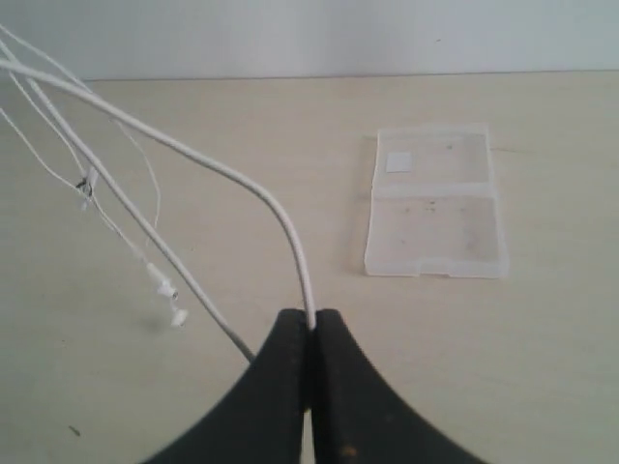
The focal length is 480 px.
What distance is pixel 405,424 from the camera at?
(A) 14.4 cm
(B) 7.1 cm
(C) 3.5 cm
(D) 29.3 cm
(B) 7.1 cm
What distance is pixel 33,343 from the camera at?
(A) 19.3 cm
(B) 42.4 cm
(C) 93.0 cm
(B) 42.4 cm
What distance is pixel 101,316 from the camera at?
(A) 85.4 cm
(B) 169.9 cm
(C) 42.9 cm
(C) 42.9 cm
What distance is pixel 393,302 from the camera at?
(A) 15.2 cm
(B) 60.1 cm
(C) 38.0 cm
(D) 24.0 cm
(C) 38.0 cm
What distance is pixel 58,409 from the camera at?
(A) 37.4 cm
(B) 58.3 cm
(A) 37.4 cm
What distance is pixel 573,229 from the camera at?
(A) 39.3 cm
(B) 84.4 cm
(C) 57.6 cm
(A) 39.3 cm
